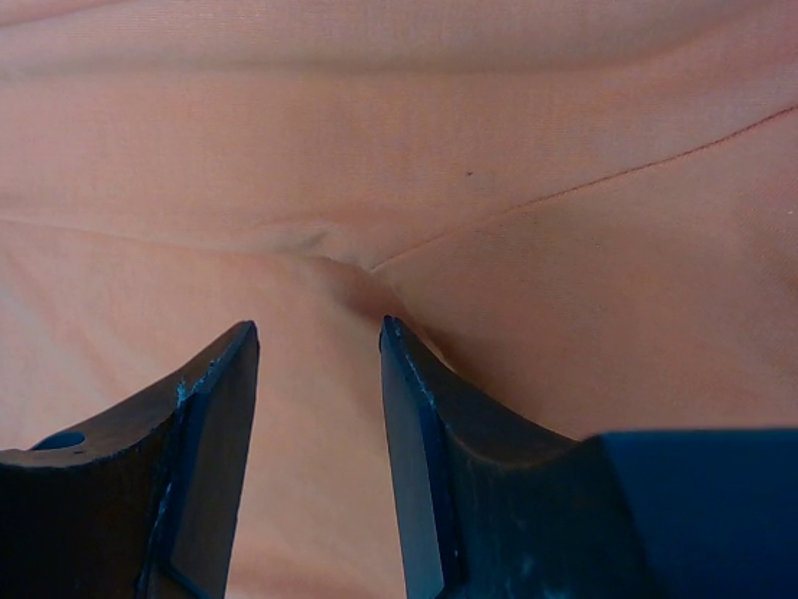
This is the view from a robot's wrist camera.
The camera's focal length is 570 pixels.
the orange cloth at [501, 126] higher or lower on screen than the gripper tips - higher
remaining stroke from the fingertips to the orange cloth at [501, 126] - 25 mm
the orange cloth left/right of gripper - right
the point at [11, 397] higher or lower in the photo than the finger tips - lower
